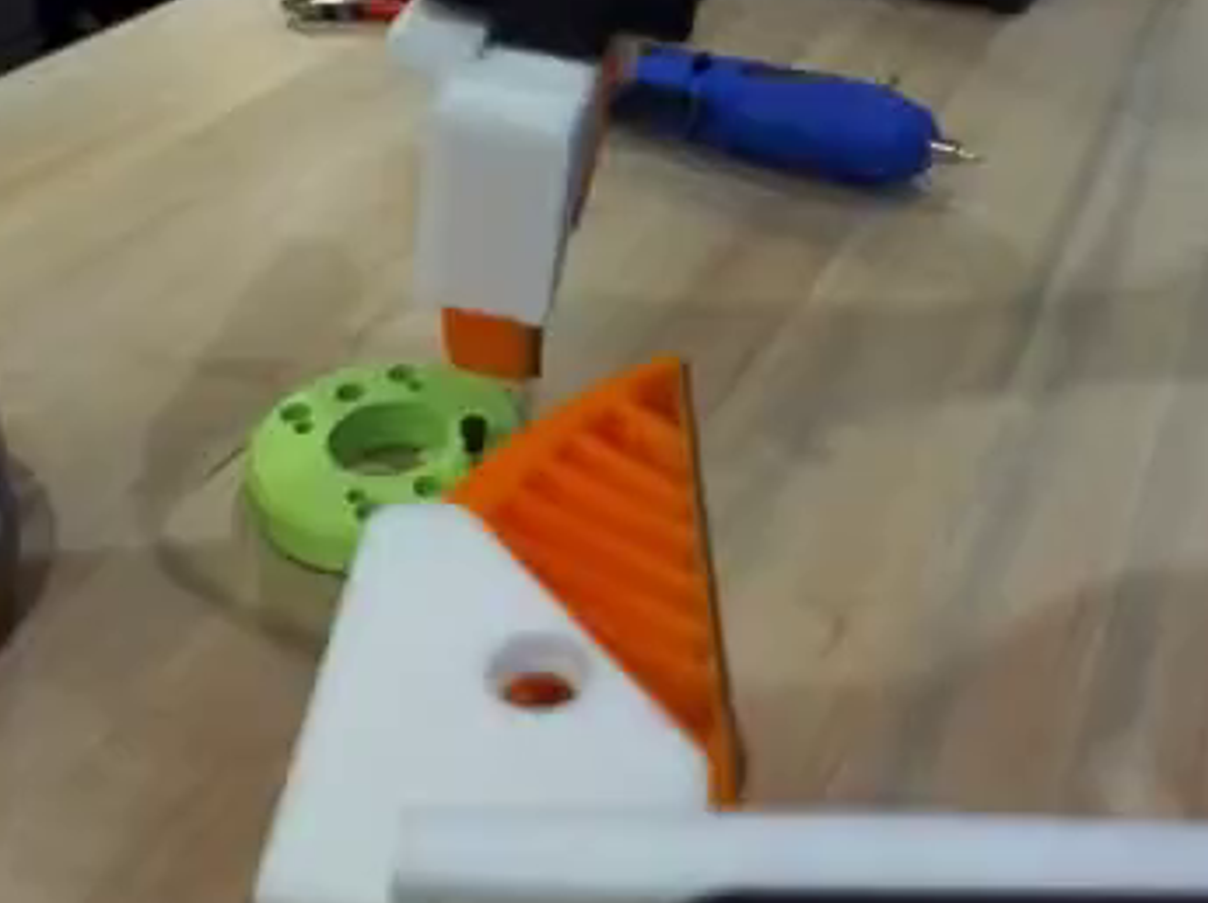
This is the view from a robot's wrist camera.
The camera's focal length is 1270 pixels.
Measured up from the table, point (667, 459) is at 195 mm.
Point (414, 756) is 203 mm above the table.
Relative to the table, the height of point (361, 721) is 203 mm.
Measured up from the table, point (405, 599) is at 202 mm.
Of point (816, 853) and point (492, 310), point (816, 853) is higher.
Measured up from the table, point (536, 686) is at 198 mm.
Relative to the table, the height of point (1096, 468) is 0 mm.
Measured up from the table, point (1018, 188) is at 0 mm.
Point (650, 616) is 197 mm above the table.
